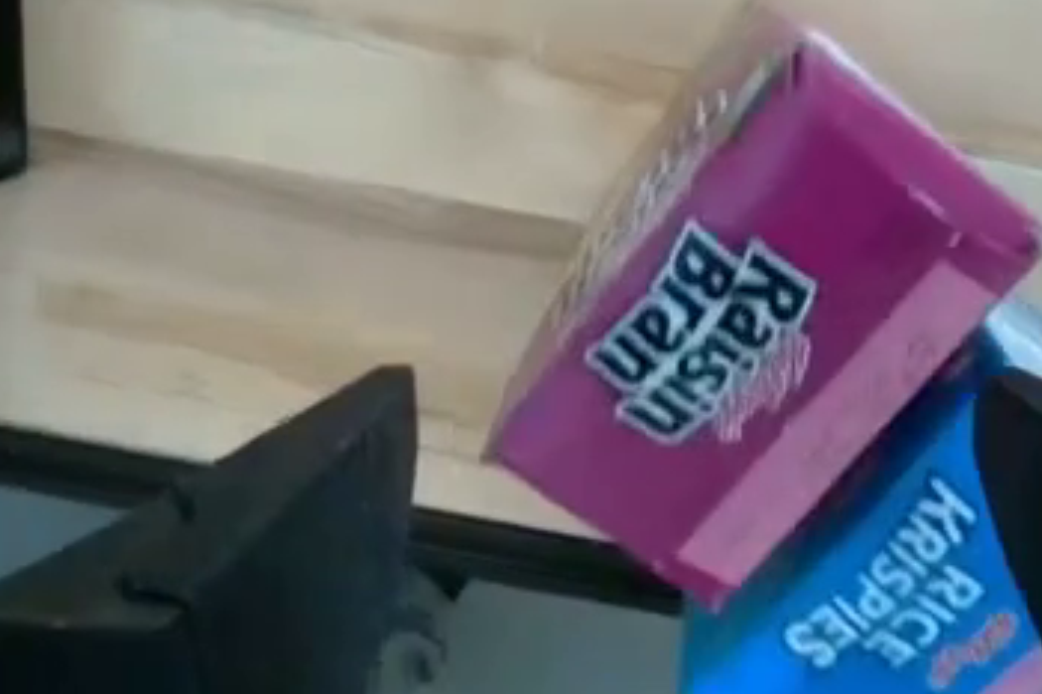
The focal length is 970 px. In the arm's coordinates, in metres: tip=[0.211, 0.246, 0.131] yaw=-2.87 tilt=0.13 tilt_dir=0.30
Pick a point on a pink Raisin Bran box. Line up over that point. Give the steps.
Pink Raisin Bran box: at (659, 379)
Spot straight below the gripper: (717, 332)
Offset right in the image ~ -0.007 m
Offset up in the image ~ -0.007 m
Image right, in the arm's axes = (cos(yaw), sin(yaw)) = (cos(-2.87), sin(-2.87)) = (-0.963, -0.268)
Image up, in the arm's axes = (-sin(yaw), cos(yaw)) = (0.268, -0.963)
Move = offset right * image right + offset up * image up = -0.007 * (-0.963, -0.268) + (-0.007) * (0.268, -0.963) = (0.005, 0.009) m
New position = tip + move = (0.211, 0.246) + (0.005, 0.009) = (0.216, 0.255) m
Distance to move = sqrt(0.005**2 + 0.009**2) = 0.010 m
Lined up already (within 0.02 m)? 0.010 < 0.02, so yes
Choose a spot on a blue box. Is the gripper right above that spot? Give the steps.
Blue box: at (867, 600)
Spot straight below the gripper: (717, 332)
Offset right in the image ~ 0.023 m
Offset up in the image ~ -0.038 m
Image right, in the arm's axes = (cos(yaw), sin(yaw)) = (cos(-2.87), sin(-2.87)) = (-0.963, -0.268)
Image up, in the arm's axes = (-sin(yaw), cos(yaw)) = (0.268, -0.963)
Move = offset right * image right + offset up * image up = 0.023 * (-0.963, -0.268) + (-0.038) * (0.268, -0.963) = (-0.032, 0.030) m
New position = tip + move = (0.211, 0.246) + (-0.032, 0.030) = (0.179, 0.276) m
Distance to move = sqrt((-0.032)**2 + 0.030**2) = 0.044 m
Lined up (within 0.02 m)? 0.044 >= 0.02, so no
